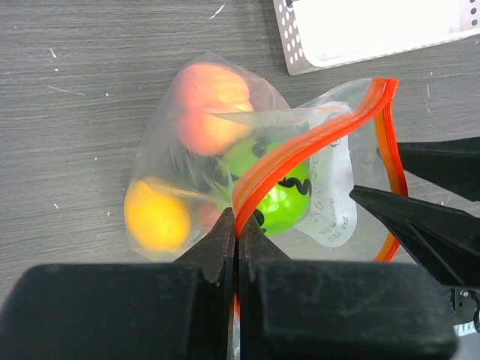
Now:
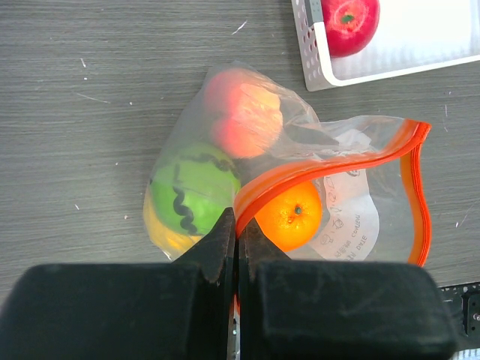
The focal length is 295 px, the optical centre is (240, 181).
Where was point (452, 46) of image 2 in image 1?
[432, 26]
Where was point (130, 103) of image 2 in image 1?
[107, 94]
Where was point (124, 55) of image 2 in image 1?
[97, 44]
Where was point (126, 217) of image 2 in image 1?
[109, 213]
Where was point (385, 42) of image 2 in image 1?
[365, 23]
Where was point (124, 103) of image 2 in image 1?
[99, 95]
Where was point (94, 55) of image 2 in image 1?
[65, 45]
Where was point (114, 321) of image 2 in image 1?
on the gripper
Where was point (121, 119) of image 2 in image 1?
[98, 112]
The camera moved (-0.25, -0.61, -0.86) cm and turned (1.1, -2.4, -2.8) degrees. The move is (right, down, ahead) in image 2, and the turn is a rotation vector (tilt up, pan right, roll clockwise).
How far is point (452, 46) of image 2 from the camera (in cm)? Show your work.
In image 1: (432, 26)
Lens distortion: small
Corrected for the turn = (432, 26) rotated by (-1.1, 2.4, 2.8) degrees = (456, 39)
Parallax in y = 39 − 46 = -7 px, too small to triangulate
Depth ≈ 40.1 cm
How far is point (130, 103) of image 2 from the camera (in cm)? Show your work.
In image 1: (107, 94)
Lens distortion: small
Corrected for the turn = (107, 94) rotated by (-1.1, 2.4, 2.8) degrees = (126, 96)
Parallax in y = 96 − 103 = -7 px, too small to triangulate
Depth ≈ 34.3 cm
